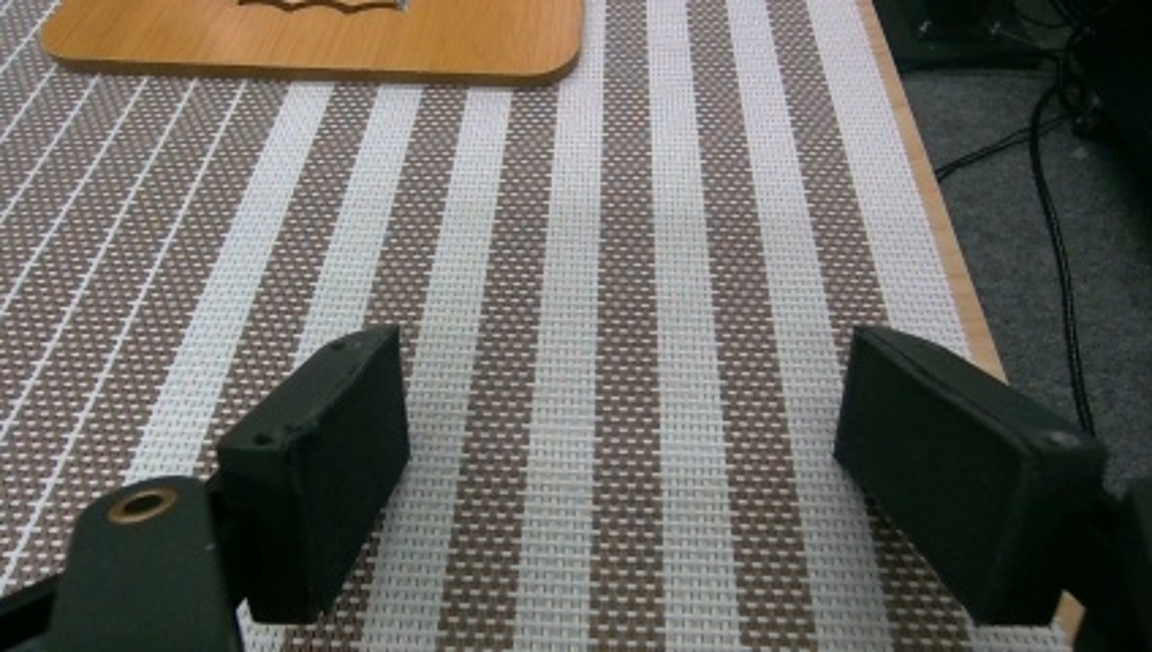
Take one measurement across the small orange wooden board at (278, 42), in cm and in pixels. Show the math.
Real size ~ 13.8 cm
Edges: (42, 42), (580, 42)
Apparent size = 580 - 42 = 538 px
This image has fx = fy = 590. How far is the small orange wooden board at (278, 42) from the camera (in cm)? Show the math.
Depth = focal length * real size / apparent size = 590 * 13.8 / 538 = 15.1 cm
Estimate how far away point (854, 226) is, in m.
0.127
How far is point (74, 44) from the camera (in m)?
0.151
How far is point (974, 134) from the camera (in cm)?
107.8
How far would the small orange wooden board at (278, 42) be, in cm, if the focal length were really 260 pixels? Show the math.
Depth = focal length * real size / apparent size = 260 * 13.8 / 538 = 6.7 cm
